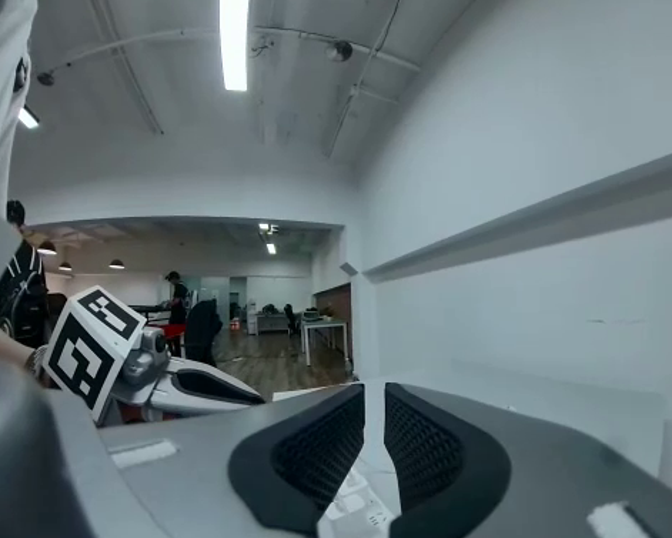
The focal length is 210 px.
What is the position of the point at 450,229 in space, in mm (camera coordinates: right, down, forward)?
(676, -249, 1145)

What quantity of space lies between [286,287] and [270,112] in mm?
4421

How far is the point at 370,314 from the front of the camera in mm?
2644

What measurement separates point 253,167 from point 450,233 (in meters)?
2.594

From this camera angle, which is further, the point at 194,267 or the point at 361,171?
the point at 194,267

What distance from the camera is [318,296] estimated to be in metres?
5.856

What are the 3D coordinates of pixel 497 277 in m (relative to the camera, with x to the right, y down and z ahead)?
(0.867, 0.040, 0.944)

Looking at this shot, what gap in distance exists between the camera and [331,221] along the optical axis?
9.198 ft

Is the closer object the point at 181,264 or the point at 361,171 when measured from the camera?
the point at 361,171

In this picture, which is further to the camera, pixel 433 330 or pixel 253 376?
pixel 253 376

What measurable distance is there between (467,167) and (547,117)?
505 millimetres

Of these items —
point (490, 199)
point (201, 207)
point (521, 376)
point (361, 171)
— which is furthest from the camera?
point (361, 171)

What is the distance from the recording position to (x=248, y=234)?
5.519 m

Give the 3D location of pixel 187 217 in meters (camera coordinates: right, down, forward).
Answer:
(-1.853, -0.634, 2.450)

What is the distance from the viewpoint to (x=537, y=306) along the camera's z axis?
70.0 centimetres

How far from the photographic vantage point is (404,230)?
5.523 feet

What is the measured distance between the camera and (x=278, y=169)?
2752mm

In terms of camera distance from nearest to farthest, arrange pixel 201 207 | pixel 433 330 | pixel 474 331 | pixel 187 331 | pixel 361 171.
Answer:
pixel 474 331, pixel 433 330, pixel 187 331, pixel 201 207, pixel 361 171

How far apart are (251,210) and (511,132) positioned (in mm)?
2635

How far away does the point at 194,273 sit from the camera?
5.383m

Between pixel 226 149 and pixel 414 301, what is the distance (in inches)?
118.37

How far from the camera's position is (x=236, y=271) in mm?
5670

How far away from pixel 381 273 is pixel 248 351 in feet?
12.243
